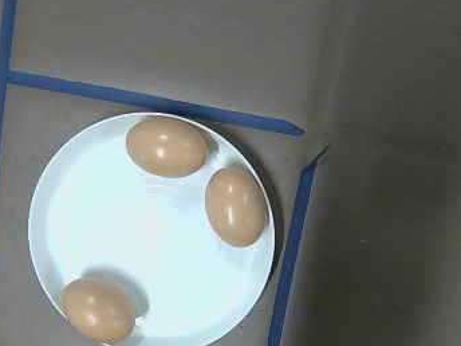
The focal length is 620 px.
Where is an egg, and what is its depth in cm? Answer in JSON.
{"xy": [164, 144], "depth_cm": 42.6}
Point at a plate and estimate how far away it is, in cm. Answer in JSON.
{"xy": [113, 221], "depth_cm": 46.9}
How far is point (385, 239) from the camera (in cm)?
46.5
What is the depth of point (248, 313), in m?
0.479
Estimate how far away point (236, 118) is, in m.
0.457
